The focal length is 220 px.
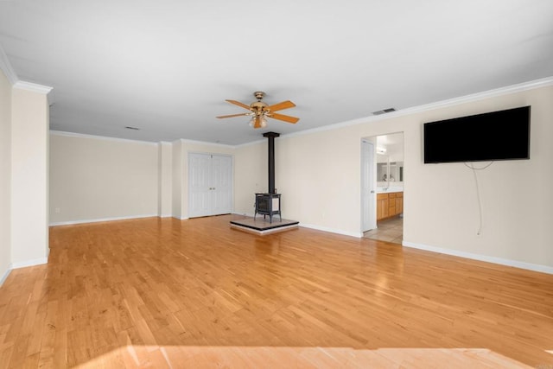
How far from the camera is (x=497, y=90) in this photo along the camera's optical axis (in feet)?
10.7

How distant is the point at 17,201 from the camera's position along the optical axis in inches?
121

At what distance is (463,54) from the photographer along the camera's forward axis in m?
2.39

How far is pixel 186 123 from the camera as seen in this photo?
510 cm

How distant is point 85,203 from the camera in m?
6.31

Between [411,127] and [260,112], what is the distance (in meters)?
2.79

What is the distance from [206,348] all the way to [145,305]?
94 cm

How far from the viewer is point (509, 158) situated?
10.3 feet

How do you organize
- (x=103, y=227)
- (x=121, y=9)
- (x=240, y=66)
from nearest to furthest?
1. (x=121, y=9)
2. (x=240, y=66)
3. (x=103, y=227)

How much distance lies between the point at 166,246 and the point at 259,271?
6.94ft

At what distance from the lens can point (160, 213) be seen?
7555 millimetres

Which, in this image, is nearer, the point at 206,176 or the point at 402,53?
the point at 402,53

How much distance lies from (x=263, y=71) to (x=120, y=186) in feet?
21.0

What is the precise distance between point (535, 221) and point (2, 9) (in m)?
6.04

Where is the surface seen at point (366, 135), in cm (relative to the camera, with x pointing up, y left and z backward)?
(103, -189, -471)

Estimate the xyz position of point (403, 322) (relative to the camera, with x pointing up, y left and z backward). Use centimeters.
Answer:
(-117, -108, -190)

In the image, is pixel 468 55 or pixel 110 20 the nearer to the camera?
pixel 110 20

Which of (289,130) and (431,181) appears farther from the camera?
(289,130)

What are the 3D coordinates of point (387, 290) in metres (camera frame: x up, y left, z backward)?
(-1.16, -1.22, -2.46)

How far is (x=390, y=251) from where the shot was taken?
3.83 metres

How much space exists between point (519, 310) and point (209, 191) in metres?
7.29

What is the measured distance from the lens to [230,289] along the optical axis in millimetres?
2486

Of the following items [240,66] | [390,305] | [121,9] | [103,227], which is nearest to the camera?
[121,9]
